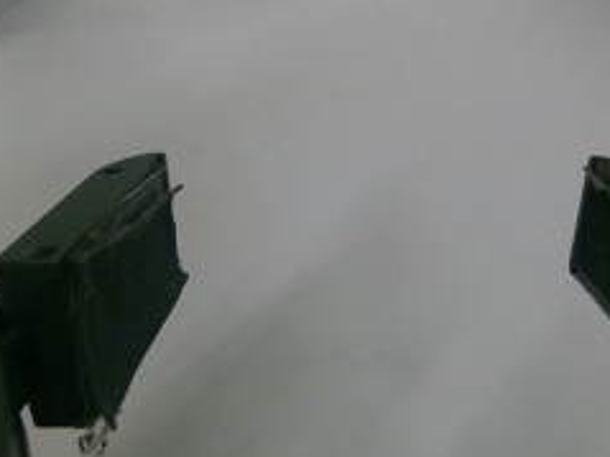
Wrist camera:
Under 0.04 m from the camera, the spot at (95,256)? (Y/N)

N.

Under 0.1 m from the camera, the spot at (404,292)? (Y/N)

N.

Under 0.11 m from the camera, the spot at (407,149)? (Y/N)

N.

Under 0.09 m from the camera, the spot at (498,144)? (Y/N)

N.

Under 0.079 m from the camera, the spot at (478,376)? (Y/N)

N.

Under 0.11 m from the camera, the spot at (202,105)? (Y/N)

N.

